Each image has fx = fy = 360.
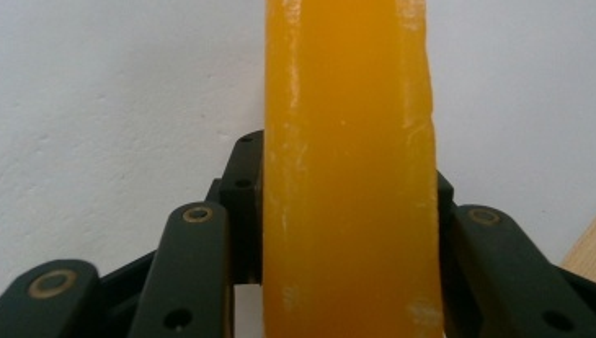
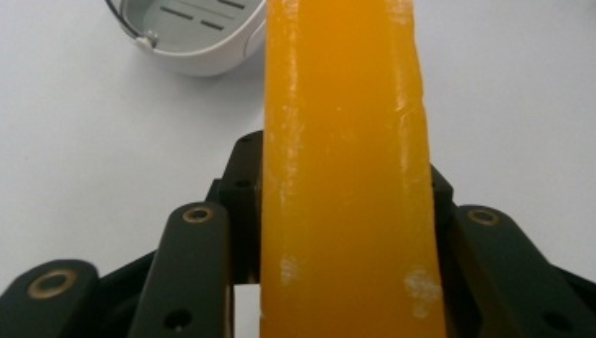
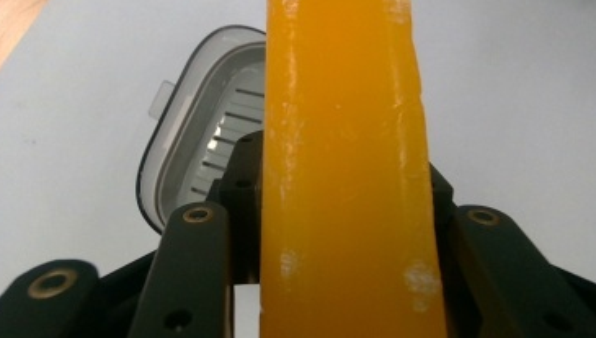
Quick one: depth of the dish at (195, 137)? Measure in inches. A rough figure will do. 8 inches
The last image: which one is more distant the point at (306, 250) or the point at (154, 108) the point at (154, 108)
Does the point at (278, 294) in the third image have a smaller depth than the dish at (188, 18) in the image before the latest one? yes
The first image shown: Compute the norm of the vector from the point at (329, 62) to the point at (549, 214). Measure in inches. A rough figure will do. 4 inches
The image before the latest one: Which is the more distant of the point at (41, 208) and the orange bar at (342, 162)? the point at (41, 208)
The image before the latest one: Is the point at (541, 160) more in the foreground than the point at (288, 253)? no
